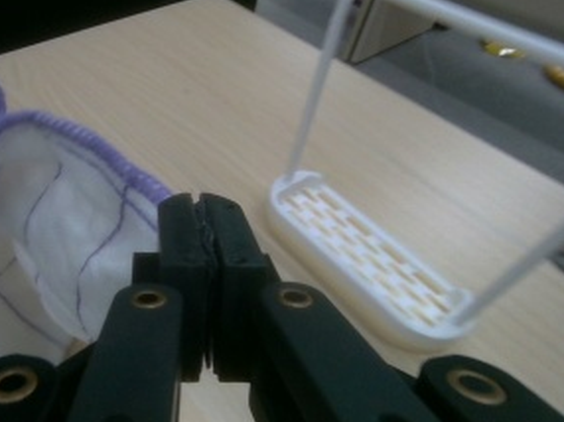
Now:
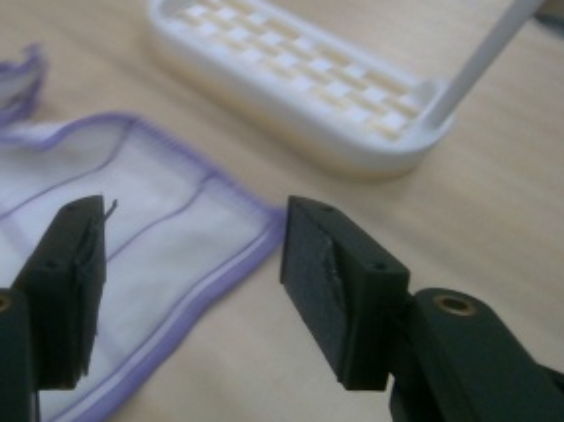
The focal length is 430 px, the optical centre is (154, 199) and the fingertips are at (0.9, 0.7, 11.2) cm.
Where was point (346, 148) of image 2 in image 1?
[395, 324]
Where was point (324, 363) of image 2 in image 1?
out of view
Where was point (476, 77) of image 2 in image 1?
[497, 294]
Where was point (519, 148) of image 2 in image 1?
[527, 356]
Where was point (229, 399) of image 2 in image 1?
out of view
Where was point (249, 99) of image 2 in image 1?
[330, 272]
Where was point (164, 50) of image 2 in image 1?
[274, 222]
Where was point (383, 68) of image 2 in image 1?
[428, 271]
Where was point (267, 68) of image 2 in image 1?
[345, 252]
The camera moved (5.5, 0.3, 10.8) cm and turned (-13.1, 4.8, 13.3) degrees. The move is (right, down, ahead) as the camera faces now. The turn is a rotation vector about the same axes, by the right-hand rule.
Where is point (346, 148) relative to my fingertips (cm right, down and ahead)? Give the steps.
Match in image 1: (395, 324)
Lens distortion: small
With the camera's turn undone = (395, 324) rotated by (13.1, -4.8, -13.3) degrees = (354, 170)
Parallax in y = 170 - 148 = 22 px
Pixels from centre = 170 - 199 = -29 px
Depth = (focal length * move down - pixels from centre * move ahead) / parallax = (430 * 0.3 - (-29) * 10.8) / 22 = (129 - (-313.2)) / 22 = 442.2 / 22 = 20.1 cm
Right of the camera = (x - centre x) * depth / focal length = (346 - 154) * 20.1 / 430 = 9.0 cm
Down from the camera = (y - centre y) * depth / focal length = (148 - 199) * 20.1 / 430 = -2.4 cm
Offset = (right, down, depth) - fingertips = (9.0, -2.4, 20.1) - (0.9, 0.7, 11.2) = (8.1, -3.1, 8.9) cm
Between the fingers? no
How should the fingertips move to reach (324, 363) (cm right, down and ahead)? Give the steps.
Match in image 1: out of view, so can't triangulate
Depth by eye ≈ 16.7 cm
Right of the camera = (x - centre x) * depth / focal length = (324 - 154) * 16.7 / 430 = 6.6 cm
Down from the camera = (y - centre y) * depth / focal length = (363 - 199) * 16.7 / 430 = 6.4 cm
Offset = (right, down, depth) - fingertips = (6.6, 6.4, 16.7) - (0.9, 0.7, 11.2) = (5.7, 5.7, 5.5) cm
Between the fingers? no
